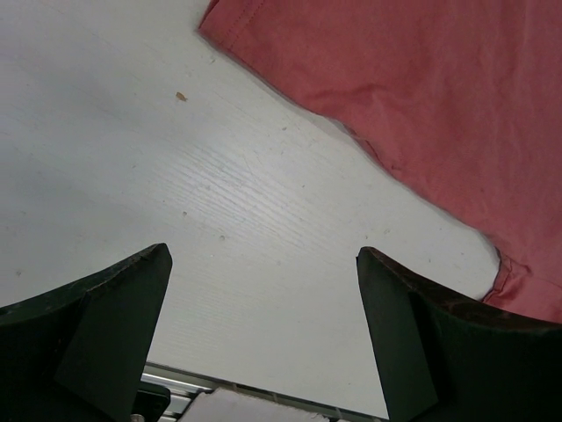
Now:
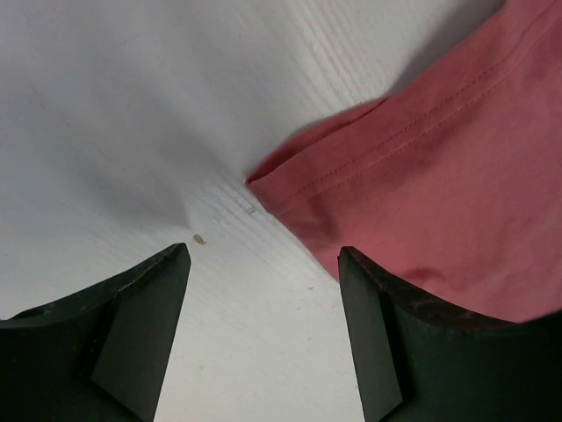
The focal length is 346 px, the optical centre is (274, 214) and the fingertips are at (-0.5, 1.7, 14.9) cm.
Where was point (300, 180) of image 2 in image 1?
[235, 10]
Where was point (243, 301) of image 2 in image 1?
[234, 155]
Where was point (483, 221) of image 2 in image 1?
[397, 25]
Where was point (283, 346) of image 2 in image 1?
[283, 199]
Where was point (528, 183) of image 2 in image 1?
out of view
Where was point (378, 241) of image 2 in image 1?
[315, 56]
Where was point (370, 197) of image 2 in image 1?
[288, 6]
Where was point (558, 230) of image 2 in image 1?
[466, 20]
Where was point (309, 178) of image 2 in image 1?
[241, 7]
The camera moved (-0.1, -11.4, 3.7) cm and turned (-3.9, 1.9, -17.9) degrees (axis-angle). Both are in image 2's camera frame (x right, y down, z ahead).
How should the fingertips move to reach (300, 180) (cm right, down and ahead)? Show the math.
Match in image 1: (235, 10)
Lens distortion: small
Corrected for the turn = (235, 10) rotated by (3.9, -1.9, 17.9) degrees = (293, -27)
Disparity in y = -27 − 180 = -207 px
Pixels from centre = -27 − 214 = -241 px
Depth = (focal length × move down − pixels from centre × move ahead) / disparity = (346 × (-11.4) − (-241) × 3.7) / (-207) = (-3944.4 − (-891.7)) / (-207) = -3052.7 / (-207) = 14.7 cm
Right of the camera = (x − centre x) × depth / focal length = (300 − 274) × 14.7 / 346 = 1.1 cm
Down from the camera = (y − centre y) × depth / focal length = (180 − 214) × 14.7 / 346 = -1.4 cm
From the fingertips = (right, down, depth) − fingertips = (1.1, -1.4, 14.7) − (-0.5, 1.7, 14.9) = (1.6, -3.1, -0.2) cm
If I closed now, would that point be between the fingertips? no
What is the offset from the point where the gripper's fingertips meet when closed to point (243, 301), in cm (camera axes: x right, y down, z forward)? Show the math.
Match in image 1: (234, 155)
Lens distortion: small
Corrected for the turn = (234, 155) rotated by (3.9, -1.9, 17.9) degrees = (246, 119)
Disparity in y = 119 − 301 = -182 px
Pixels from centre = 119 − 214 = -95 px
Depth = (focal length × move down − pixels from centre × move ahead) / disparity = (346 × (-11.4) − (-95) × 3.7) / (-182) = (-3944.4 − (-351.5)) / (-182) = -3592.9 / (-182) = 19.7 cm
Right of the camera = (x − centre x) × depth / focal length = (243 − 274) × 19.7 / 346 = -1.8 cm
Down from the camera = (y − centre y) × depth / focal length = (301 − 214) × 19.7 / 346 = 5.0 cm
From the fingertips = (right, down, depth) − fingertips = (-1.8, 5.0, 19.7) − (-0.5, 1.7, 14.9) = (-1.3, 3.3, 4.8) cm
If I closed now, would that point be between the fingertips? no
